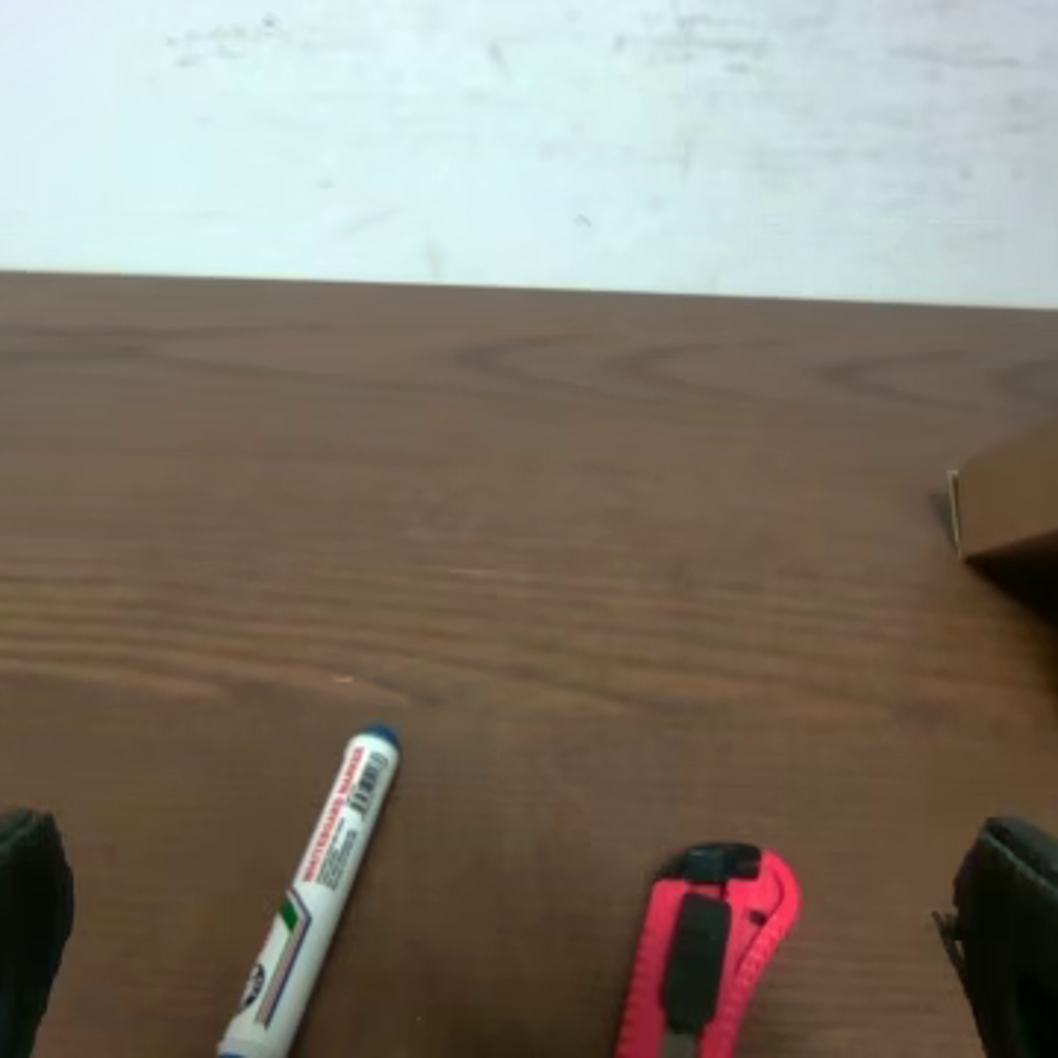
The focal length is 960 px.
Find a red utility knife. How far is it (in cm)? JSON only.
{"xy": [721, 906], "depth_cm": 24.4}
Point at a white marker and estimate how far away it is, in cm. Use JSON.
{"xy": [374, 759], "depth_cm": 27.6}
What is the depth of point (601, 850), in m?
0.27
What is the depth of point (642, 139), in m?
0.53
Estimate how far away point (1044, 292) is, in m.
0.57
